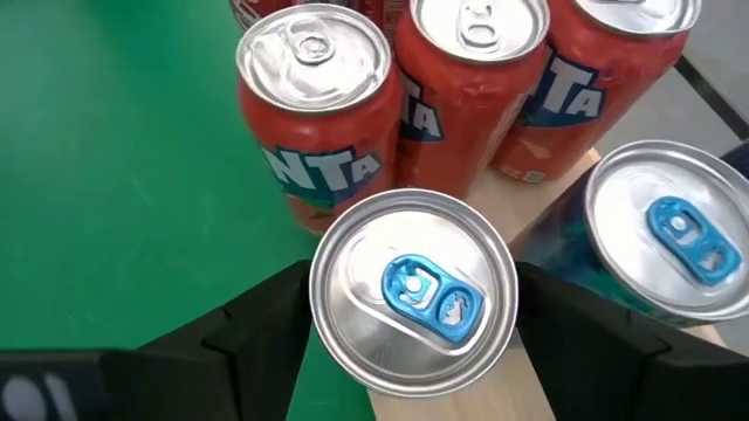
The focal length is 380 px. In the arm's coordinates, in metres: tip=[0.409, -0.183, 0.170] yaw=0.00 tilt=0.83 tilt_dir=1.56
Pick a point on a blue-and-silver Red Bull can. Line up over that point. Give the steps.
Blue-and-silver Red Bull can: at (414, 276)
Going straight down, the gripper lands at: (414, 276)
Error right in the picture: about -0.001 m
Error up in the picture: about -0.004 m
Picture right, in the arm's axes = (cos(yaw), sin(yaw)) = (cos(0.00), sin(0.00)) = (1.000, 0.000)
Picture up, in the arm's axes = (-sin(yaw), cos(yaw)) = (0.000, 1.000)
Move = error right * picture right + error up * picture up = -0.001 * (1.000, 0.000) + (-0.004) * (0.000, 1.000) = (-0.001, -0.004) m
Goal = tip + move = (0.409, -0.183) + (-0.001, -0.004) = (0.408, -0.187) m
Length of the move = sqrt((-0.001)^2 + (-0.004)^2) = 0.004 m
Lined up to begin with (within 0.02 m)? 0.004 < 0.02, so yes
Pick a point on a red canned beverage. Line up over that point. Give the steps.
Red canned beverage: at (321, 85)
Going straight down, the gripper lands at: (414, 276)
Error right in the picture: about -0.031 m
Error up in the picture: about 0.070 m
Picture right, in the arm's axes = (cos(yaw), sin(yaw)) = (cos(0.00), sin(0.00)) = (1.000, 0.000)
Picture up, in the arm's axes = (-sin(yaw), cos(yaw)) = (0.000, 1.000)
Move = error right * picture right + error up * picture up = -0.031 * (1.000, 0.000) + 0.070 * (0.000, 1.000) = (-0.031, 0.070) m
Goal = tip + move = (0.409, -0.183) + (-0.031, 0.070) = (0.378, -0.113) m
Length of the move = sqrt((-0.031)^2 + 0.070^2) = 0.077 m
Lined up to begin with (within 0.02 m)? 0.077 >= 0.02, so no
